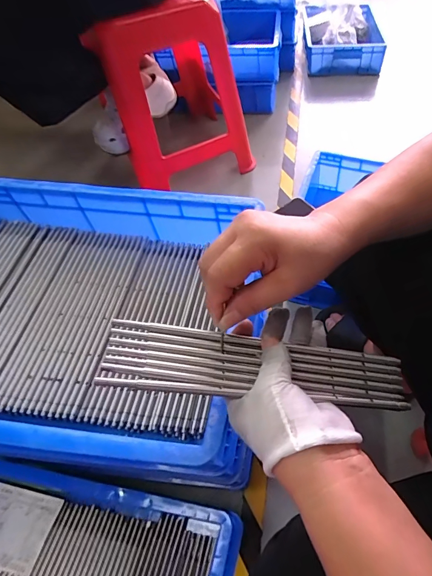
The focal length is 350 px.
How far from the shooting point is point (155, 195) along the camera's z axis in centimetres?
47.6

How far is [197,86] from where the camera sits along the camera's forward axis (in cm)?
118.1

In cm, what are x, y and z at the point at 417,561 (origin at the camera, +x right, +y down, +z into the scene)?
(12.1, 16.3, 19.0)

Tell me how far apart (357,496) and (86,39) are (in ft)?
3.094

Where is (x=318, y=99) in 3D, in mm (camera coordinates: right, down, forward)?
(412, -732, 1325)

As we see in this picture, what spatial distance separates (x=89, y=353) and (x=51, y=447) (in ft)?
0.435

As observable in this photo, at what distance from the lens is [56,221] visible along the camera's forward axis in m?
0.554

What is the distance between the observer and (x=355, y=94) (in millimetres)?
1312

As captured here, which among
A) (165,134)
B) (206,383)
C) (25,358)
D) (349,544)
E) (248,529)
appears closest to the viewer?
(349,544)

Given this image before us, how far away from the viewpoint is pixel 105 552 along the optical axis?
52.9 centimetres

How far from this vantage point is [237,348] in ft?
0.985

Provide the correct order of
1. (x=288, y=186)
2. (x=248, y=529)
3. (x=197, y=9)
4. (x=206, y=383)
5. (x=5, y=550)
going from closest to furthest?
(x=206, y=383) < (x=5, y=550) < (x=248, y=529) < (x=197, y=9) < (x=288, y=186)

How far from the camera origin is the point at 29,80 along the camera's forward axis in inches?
33.23

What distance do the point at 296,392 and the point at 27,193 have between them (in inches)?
17.69

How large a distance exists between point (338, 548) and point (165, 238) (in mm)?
424

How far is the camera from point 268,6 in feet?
4.087

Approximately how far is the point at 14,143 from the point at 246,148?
81.0cm

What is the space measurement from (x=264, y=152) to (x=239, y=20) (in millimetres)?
540

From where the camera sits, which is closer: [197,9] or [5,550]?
[5,550]

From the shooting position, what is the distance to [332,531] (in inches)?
7.86

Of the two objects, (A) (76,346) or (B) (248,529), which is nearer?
(A) (76,346)

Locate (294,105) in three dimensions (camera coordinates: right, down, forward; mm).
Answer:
(303, -670, 1272)

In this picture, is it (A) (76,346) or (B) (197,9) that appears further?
(B) (197,9)
